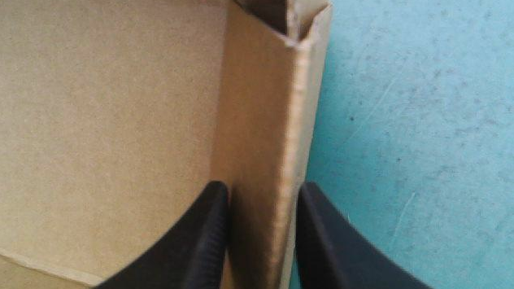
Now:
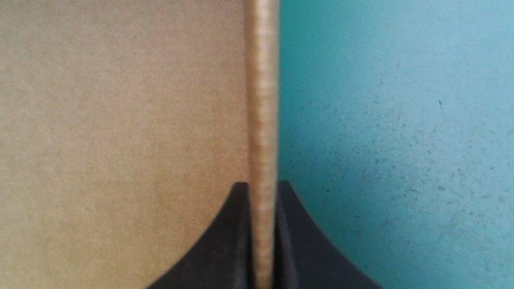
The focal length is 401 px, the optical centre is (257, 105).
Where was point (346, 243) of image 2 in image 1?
[378, 198]
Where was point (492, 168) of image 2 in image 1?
out of view
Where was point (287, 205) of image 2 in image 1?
on the gripper
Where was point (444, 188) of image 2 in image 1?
out of view
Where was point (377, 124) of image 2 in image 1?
[443, 12]
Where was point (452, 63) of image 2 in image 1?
out of view
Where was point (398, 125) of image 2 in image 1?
[478, 15]
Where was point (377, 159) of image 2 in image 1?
[438, 72]
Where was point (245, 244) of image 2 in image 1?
on the gripper
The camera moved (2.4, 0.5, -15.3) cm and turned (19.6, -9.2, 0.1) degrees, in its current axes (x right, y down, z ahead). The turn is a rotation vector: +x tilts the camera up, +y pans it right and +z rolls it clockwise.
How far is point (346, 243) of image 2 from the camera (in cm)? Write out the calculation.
Match in image 1: (378, 198)
Lens distortion: small
Corrected for the turn = (378, 198) rotated by (-19.6, 9.2, -0.1) degrees = (481, 376)
Disparity in x = 481 - 346 = 135 px
Pixels from centre = 481 - 257 = 224 px
Depth = (focal length * move right - pixels from centre * move ahead) / disparity = (401 * 2.4 - 224 * (-15.3)) / 135 = (962.4 - (-3427.2)) / 135 = 4389.6 / 135 = 32.5 cm
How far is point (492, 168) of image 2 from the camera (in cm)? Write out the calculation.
Match in image 1: out of view, so can't triangulate
Depth by eye: about 30.4 cm
